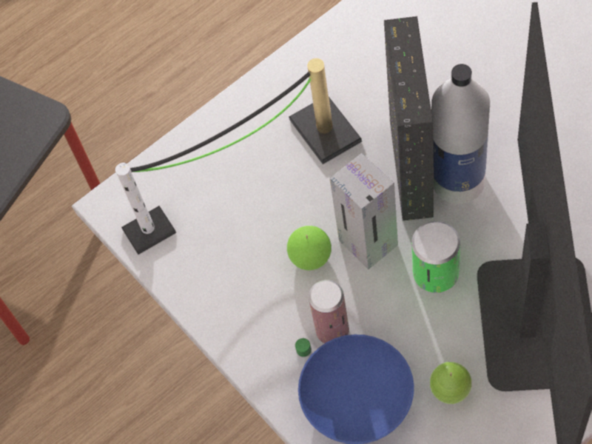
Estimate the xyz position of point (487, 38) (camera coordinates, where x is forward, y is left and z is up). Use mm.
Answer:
(2194, -339, 326)

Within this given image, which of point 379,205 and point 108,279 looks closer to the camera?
point 379,205

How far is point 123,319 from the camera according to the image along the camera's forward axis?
9.782 ft

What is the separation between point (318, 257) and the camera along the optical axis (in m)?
1.962

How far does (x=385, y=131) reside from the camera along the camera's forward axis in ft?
6.963

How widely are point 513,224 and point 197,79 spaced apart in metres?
1.479

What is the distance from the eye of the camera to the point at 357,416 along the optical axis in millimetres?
1878

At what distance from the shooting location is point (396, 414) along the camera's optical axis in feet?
6.105

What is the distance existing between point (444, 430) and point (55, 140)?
1.232m

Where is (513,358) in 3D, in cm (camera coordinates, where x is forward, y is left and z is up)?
(189.1, -33.3, -20.9)

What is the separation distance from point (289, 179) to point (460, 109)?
38.5 centimetres

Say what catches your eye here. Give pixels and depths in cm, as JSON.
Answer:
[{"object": "box", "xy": [410, 117], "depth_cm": 179.0}, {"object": "cylinder", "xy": [303, 347], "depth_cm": 192.3}]

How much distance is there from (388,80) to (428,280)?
319mm

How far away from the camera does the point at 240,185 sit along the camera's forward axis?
82.66 inches

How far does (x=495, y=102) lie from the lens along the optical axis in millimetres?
2128

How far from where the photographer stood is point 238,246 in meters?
2.043

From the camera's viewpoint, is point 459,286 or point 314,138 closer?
point 459,286

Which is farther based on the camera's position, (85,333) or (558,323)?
(85,333)
